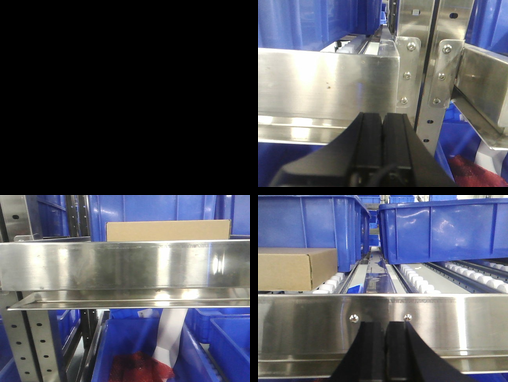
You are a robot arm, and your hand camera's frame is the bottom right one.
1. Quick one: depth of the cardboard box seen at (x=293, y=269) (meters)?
Roughly 0.274 m.
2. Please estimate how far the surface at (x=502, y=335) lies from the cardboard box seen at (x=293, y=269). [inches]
approx 10.8 in
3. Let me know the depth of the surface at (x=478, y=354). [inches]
Estimated at 8.7 in.
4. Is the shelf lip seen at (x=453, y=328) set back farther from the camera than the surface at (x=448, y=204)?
no
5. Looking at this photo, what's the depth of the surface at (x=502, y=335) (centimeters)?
Approximately 21.6 cm.
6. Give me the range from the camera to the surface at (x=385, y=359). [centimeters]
Approximately 8.1 cm.
